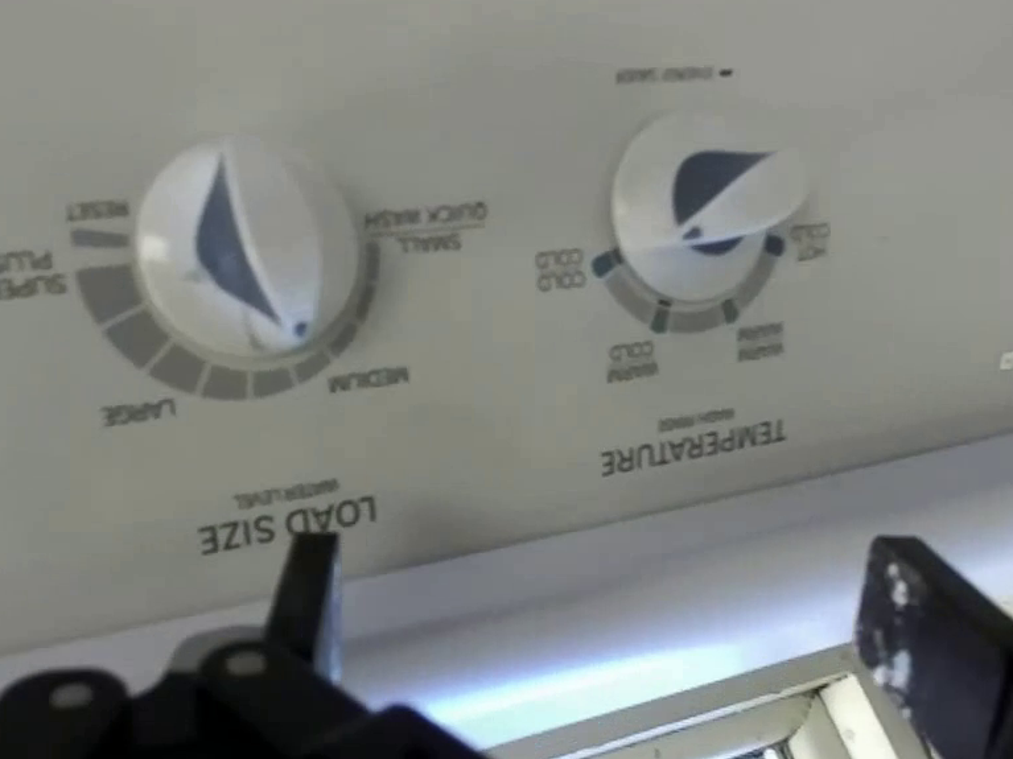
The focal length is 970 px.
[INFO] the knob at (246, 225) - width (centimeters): 4.0
